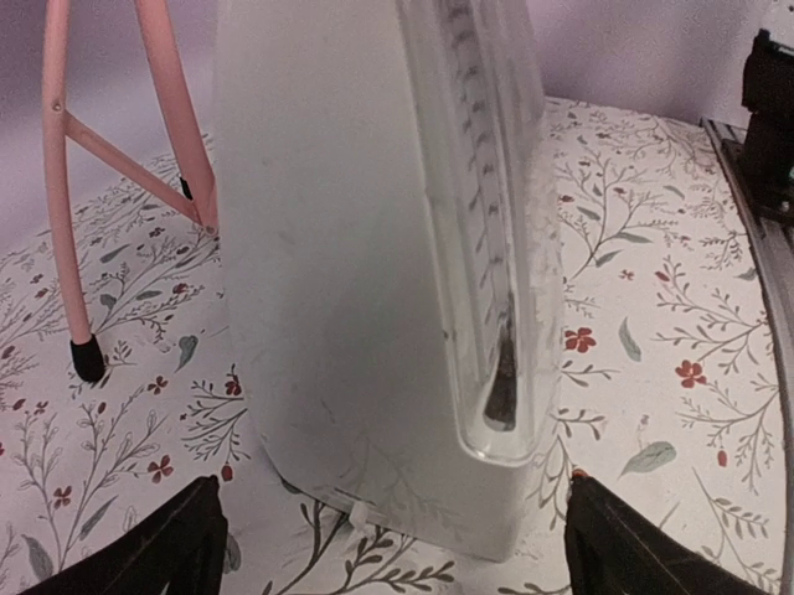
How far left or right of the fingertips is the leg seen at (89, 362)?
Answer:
It comes to 18cm left.
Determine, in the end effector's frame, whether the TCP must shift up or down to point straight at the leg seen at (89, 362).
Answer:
The gripper should go down.
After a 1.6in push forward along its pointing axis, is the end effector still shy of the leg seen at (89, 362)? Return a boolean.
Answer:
True
